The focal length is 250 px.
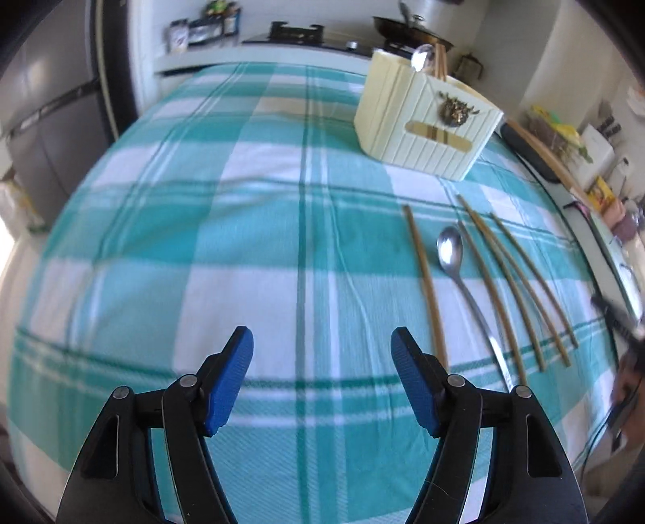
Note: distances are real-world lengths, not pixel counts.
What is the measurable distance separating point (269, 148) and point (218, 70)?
43.9 centimetres

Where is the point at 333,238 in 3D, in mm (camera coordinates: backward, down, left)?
(-200, -23, -10)

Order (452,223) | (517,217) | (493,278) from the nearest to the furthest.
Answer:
(493,278) < (452,223) < (517,217)

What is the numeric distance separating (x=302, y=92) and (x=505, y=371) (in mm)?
509

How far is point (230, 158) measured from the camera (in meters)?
0.24

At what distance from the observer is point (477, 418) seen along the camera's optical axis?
53 millimetres

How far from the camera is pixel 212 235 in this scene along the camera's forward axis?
180 mm

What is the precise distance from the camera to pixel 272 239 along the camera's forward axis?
188 mm

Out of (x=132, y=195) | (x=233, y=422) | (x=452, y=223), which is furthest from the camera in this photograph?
(x=452, y=223)

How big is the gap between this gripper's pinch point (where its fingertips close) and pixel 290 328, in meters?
0.03

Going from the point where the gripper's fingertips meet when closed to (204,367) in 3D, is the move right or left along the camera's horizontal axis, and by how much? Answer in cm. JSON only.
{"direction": "left", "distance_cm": 4.3}

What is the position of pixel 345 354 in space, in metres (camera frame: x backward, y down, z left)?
(-0.151, 0.056, -0.016)

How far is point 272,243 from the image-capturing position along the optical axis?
18.6 centimetres

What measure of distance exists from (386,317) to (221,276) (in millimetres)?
120

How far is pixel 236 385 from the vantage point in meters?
0.09

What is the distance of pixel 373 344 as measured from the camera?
158 mm

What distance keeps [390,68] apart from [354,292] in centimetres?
23.4

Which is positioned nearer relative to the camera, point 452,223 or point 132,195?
point 132,195

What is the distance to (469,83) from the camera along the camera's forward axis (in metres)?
0.81

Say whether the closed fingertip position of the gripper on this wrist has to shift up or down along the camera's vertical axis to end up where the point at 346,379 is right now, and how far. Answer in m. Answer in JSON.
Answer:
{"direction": "down", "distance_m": 0.034}

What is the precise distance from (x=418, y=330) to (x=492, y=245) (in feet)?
0.51

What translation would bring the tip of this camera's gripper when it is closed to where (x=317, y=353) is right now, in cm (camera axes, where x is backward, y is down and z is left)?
(-1.7, 1.9, 0.2)

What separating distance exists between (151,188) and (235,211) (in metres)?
0.10

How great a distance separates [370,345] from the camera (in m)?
0.16

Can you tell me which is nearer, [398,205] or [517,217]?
[398,205]

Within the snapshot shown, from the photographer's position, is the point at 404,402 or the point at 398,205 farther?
the point at 398,205

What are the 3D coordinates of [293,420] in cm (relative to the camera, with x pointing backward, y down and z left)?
(-12.3, 8.8, 1.5)
